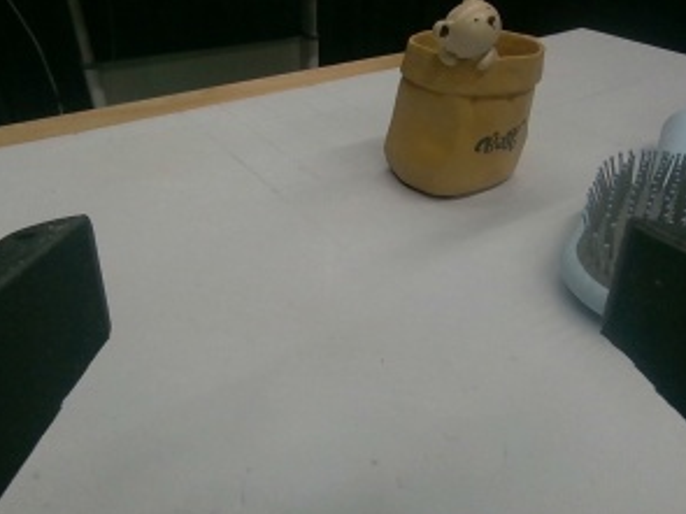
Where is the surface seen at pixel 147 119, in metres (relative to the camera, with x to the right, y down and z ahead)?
(-0.151, -0.106, 0.388)

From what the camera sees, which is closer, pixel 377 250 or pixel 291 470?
pixel 291 470

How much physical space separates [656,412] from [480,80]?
170 mm

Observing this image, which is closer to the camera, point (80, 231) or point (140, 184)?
point (80, 231)

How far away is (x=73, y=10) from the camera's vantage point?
1365 mm

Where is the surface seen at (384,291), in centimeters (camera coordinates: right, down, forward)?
(1.9, 1.6, 22.7)

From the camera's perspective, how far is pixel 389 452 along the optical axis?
0.534 feet

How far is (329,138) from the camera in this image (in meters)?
0.364

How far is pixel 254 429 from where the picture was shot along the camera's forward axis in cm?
16.8

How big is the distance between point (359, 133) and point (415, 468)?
0.872ft

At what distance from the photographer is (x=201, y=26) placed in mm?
1625

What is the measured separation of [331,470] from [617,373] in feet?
0.382

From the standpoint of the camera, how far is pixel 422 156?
28.5cm

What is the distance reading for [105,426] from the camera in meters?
0.166

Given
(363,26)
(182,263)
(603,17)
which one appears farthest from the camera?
(363,26)

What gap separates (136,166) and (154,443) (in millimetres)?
210

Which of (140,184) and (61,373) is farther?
(140,184)

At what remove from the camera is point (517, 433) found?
0.558 feet

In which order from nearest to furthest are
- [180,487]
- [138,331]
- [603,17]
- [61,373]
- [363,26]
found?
1. [61,373]
2. [180,487]
3. [138,331]
4. [603,17]
5. [363,26]

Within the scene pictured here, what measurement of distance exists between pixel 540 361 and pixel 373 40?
2.407 meters

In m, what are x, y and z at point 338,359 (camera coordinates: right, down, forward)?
(-0.002, 0.040, 0.194)

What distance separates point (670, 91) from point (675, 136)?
172 mm

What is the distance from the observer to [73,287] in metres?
0.077
